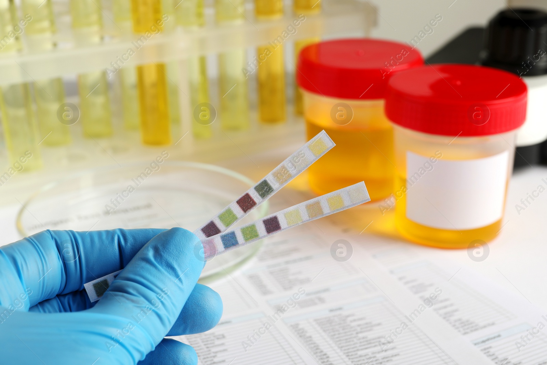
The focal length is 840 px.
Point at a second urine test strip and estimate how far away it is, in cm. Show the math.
Location: (261, 227)
Endpoints: (86, 291), (366, 190)
Span in the image = √((366 - 86)² + (291 - 190)²) = 298 px
Physical span ≈ 10.1 cm
Depth = focal length · physical span / span in the image = 840 · 10.1 / 298 = 28.5 cm
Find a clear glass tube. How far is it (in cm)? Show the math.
Location: (198, 93)
Endpoints: (196, 57), (202, 138)
Span in the image = √((202 - 196)² + (138 - 57)²) = 81 px
Physical span ≈ 4.2 cm
Depth = focal length · physical span / span in the image = 840 · 4.2 / 81 = 43.6 cm
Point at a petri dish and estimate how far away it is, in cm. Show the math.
Location: (143, 202)
Endpoints: (29, 199), (266, 206)
Span in the image = √((266 - 29)² + (206 - 199)²) = 237 px
Physical span ≈ 11.3 cm
Depth = focal length · physical span / span in the image = 840 · 11.3 / 237 = 40.1 cm
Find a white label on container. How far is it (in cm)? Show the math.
Location: (455, 191)
Endpoints: (406, 194), (505, 188)
Span in the image = √((505 - 406)² + (194 - 188)²) = 99 px
Physical span ≈ 4.1 cm
Depth = focal length · physical span / span in the image = 840 · 4.1 / 99 = 34.8 cm
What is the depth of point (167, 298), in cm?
27.7
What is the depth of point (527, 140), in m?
0.41
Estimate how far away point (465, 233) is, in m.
0.36
